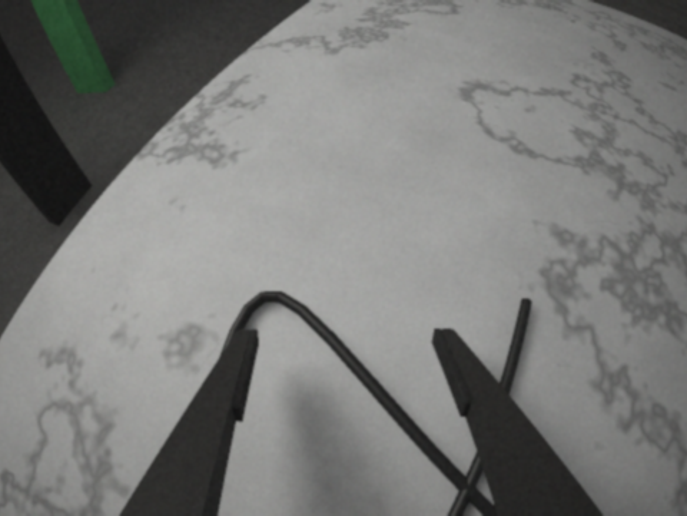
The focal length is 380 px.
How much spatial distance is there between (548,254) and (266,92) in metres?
0.226

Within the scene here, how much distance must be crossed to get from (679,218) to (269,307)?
252mm

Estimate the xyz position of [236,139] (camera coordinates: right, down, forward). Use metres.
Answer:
(-0.070, -0.078, 0.236)

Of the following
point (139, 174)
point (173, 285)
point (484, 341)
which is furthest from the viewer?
point (139, 174)

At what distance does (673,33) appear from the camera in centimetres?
38.6

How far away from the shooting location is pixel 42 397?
13.9 cm

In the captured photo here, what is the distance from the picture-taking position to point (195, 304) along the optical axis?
167 mm

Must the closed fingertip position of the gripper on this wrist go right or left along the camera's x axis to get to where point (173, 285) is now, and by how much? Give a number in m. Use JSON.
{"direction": "left", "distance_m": 0.084}

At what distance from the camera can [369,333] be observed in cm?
15.4

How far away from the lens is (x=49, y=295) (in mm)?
175

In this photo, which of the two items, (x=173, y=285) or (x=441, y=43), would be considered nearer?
(x=173, y=285)

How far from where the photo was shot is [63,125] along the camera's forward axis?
5.022 ft

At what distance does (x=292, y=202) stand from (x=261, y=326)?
0.071 metres

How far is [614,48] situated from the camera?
31.7 centimetres

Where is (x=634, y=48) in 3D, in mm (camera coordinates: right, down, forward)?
(366, -256, 324)

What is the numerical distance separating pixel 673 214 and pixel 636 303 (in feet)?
0.286

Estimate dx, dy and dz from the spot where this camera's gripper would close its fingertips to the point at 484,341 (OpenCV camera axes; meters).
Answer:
(0.057, 0.006, 0.014)

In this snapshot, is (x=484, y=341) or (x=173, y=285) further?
(x=173, y=285)

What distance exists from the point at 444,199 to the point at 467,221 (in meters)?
0.018

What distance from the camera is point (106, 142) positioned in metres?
1.351

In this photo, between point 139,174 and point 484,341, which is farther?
point 139,174

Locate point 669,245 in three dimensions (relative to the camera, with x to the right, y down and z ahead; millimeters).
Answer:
(191, -7, 166)

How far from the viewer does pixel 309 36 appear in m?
0.329

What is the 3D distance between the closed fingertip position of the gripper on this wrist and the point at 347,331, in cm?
2.2

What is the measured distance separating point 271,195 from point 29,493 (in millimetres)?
204

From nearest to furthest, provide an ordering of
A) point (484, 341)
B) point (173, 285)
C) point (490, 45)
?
1. point (484, 341)
2. point (173, 285)
3. point (490, 45)
